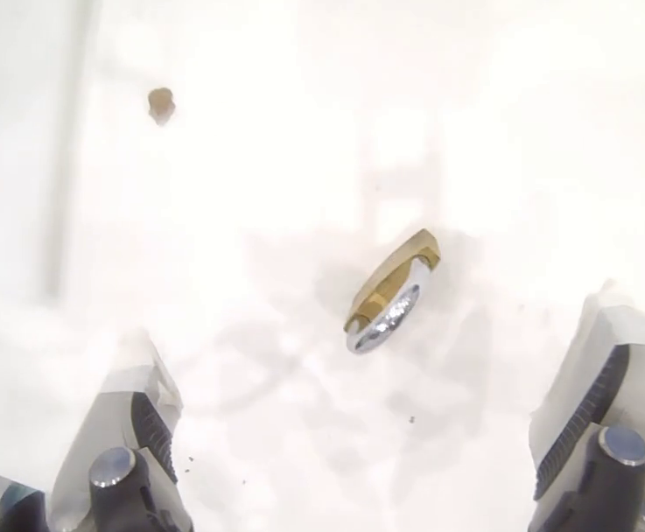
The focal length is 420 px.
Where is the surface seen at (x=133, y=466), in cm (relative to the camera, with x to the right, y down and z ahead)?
(-3.7, 3.9, 8.2)

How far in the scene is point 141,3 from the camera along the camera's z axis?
0.174 metres

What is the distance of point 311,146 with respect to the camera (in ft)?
0.576

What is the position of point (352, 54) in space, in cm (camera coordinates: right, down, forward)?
(1.1, -7.8, 16.3)

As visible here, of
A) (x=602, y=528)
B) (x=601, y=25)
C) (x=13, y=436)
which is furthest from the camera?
(x=13, y=436)

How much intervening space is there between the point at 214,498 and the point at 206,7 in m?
0.242

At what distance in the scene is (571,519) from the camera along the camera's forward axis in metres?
0.061

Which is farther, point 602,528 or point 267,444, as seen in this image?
point 267,444

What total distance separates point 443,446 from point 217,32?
207 mm

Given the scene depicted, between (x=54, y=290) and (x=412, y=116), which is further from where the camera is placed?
(x=54, y=290)

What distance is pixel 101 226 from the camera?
204 mm

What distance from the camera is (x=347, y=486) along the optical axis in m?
0.218

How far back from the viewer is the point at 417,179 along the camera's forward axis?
170 millimetres

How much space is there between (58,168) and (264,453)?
168 mm

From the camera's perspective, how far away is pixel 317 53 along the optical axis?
16.6 cm

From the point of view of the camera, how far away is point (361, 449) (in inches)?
8.27

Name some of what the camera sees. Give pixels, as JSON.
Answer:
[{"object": "small brass padlock", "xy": [396, 290]}]

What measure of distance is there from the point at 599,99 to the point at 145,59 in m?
0.175
